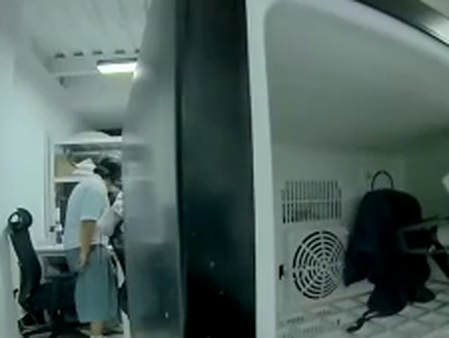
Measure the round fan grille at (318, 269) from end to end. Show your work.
Real size: about 8.0 cm
Opposite edges: (318, 231), (318, 299)
Size in the image = 299 - 231 = 68 px
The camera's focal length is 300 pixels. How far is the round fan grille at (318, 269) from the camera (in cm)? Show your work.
Distance from the camera = focal length * real size / size in the image = 300 * 8.0 / 68 = 35.3 cm
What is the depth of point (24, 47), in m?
2.439
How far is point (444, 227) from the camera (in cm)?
24.1
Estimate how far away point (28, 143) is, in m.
2.696
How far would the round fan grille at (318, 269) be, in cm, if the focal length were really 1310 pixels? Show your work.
Distance from the camera = focal length * real size / size in the image = 1310 * 8.0 / 68 = 154.1 cm
